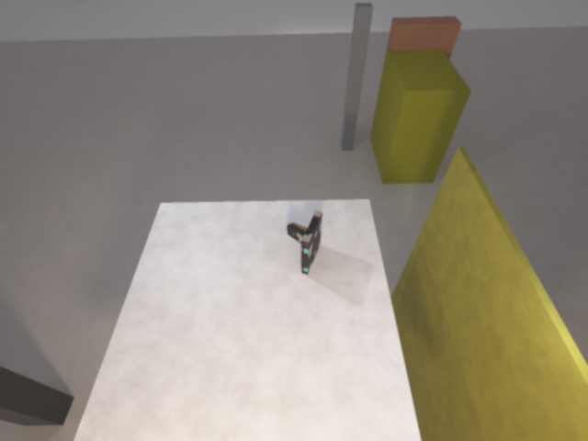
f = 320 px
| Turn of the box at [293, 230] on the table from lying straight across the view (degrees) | 41 deg |
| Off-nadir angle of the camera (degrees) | 40 deg |
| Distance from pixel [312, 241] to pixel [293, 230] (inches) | 6 in |
